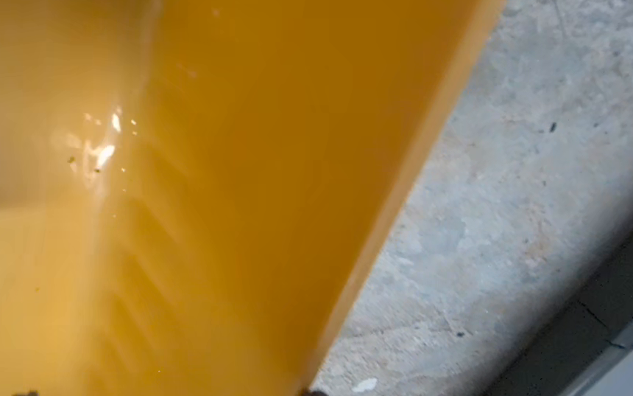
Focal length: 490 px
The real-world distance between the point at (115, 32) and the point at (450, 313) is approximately 14.6 cm.
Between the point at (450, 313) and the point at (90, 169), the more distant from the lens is the point at (450, 313).
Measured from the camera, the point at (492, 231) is 18.0 cm away.
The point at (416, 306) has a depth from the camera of 18.9 cm.
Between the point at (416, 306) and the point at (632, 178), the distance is 7.3 cm.
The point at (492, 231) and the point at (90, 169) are 12.7 cm apart.
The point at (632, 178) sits 18.7 cm from the camera.
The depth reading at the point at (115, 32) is 9.9 cm.
